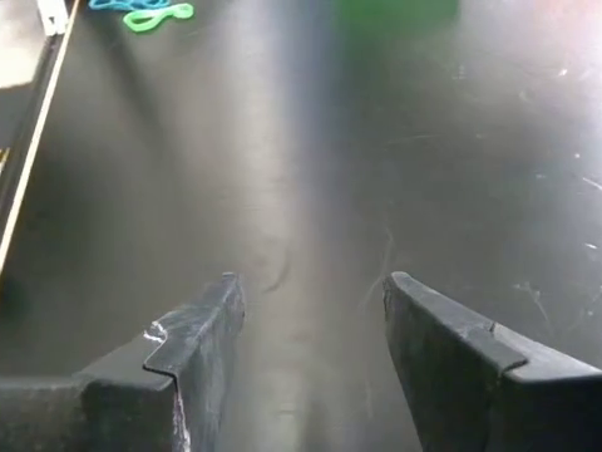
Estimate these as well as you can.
Could you estimate how much farther point [424, 195] is from the camera than point [215, 324]? Use meters. 0.189 metres.
I'd like to know the distance between point [235, 160] and point [280, 244]. Use meters. 0.080 metres.
Next, the distance between point [435, 173] and point [424, 195]. Use meters. 0.020 metres.
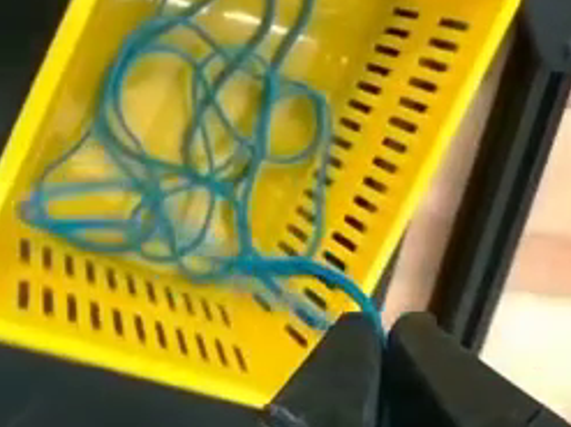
I'd like to know the distance between point [417, 132] and point [532, 222]. Use meters. 0.112 metres.
Next, the distance between point [560, 51] and point [310, 326]. Use meters. 0.133 metres.
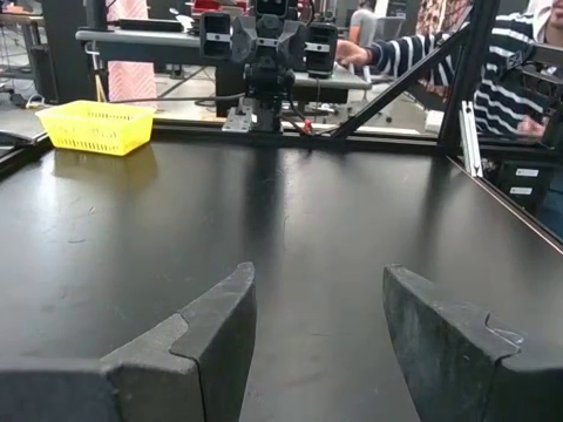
I'd like to know the distance between point [242, 111] and point [242, 215]. Use meters. 0.388 metres.
Next, the distance between point [129, 135] and point [14, 224]. Use meters. 0.250 metres.
